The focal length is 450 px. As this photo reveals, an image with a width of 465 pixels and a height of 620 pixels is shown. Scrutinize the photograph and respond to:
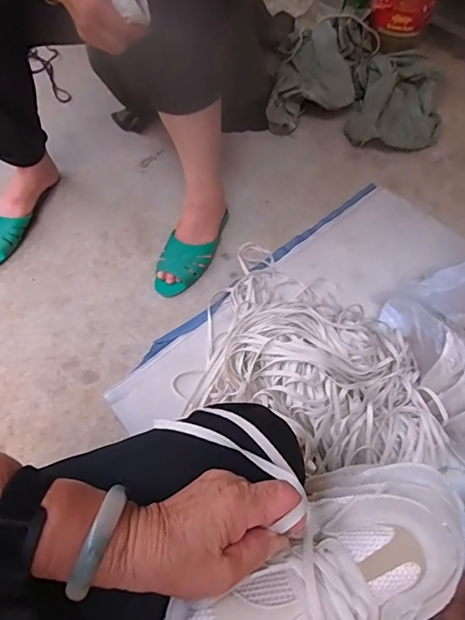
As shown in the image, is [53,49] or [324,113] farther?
[53,49]

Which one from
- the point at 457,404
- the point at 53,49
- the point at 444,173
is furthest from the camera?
the point at 53,49

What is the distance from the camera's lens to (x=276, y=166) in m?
1.053

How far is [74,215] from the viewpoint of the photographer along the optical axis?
1.000 meters

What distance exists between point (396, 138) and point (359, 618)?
3.315 feet

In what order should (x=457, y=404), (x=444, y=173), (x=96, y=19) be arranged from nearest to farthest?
(x=96, y=19) → (x=457, y=404) → (x=444, y=173)

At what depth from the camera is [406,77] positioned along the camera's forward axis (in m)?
1.136

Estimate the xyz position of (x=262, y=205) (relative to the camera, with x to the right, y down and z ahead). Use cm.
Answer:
(6.7, -23.3, 101.0)

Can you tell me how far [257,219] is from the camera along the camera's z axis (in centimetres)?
99.2

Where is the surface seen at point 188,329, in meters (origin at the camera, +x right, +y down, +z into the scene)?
(-0.085, 0.037, 0.864)

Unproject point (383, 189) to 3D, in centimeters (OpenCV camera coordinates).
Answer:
(33.9, -27.2, 100.9)

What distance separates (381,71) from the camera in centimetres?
113.7

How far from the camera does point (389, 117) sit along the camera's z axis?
106.3 centimetres

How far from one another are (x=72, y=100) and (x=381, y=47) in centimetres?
83.2

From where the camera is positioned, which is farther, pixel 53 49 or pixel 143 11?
pixel 53 49

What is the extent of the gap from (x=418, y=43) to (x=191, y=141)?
826 mm

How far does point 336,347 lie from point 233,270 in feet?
0.987

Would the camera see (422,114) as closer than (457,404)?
No

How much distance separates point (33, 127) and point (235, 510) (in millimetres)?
872

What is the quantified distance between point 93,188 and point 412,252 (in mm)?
719

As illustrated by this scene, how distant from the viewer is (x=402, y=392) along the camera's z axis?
0.715 metres

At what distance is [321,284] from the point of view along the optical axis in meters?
0.893

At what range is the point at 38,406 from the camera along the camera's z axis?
31.89 inches
